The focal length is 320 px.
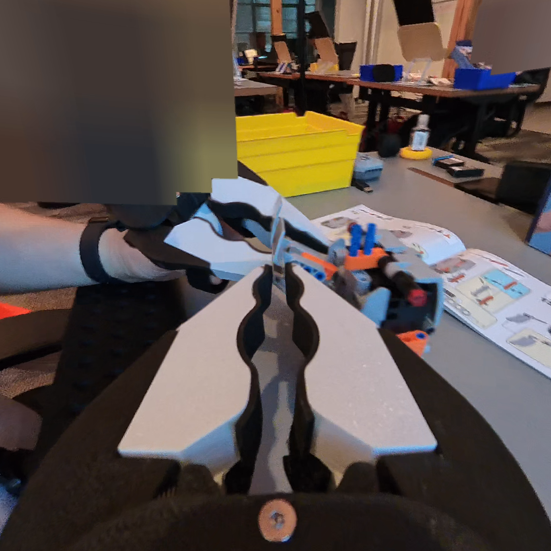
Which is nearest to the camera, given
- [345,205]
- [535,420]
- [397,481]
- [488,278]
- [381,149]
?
[397,481]

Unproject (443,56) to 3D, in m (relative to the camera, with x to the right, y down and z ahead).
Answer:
(1.100, -1.428, 2.193)

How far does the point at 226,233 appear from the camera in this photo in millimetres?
260

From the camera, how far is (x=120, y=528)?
48 mm

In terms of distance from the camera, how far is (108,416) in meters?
0.07

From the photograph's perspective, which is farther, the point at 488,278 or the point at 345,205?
the point at 345,205

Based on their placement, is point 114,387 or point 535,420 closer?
point 114,387

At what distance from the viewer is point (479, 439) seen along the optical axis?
0.06m

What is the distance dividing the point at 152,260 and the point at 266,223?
7.8 centimetres

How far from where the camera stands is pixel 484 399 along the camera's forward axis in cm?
22.1

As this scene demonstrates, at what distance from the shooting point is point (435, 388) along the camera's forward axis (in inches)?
2.92

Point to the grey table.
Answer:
(523, 452)

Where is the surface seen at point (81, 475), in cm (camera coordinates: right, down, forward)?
(-3.6, 3.7, 5.9)

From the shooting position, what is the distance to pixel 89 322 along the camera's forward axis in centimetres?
27.9

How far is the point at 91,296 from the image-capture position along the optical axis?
0.31 meters

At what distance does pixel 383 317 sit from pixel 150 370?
115 millimetres

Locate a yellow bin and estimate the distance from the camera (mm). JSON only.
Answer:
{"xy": [294, 151], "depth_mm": 528}

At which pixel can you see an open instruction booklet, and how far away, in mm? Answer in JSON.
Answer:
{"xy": [523, 309], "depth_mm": 298}

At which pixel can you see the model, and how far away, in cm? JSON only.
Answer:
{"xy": [377, 276], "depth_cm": 16.9}

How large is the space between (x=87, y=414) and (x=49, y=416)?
0.580 feet
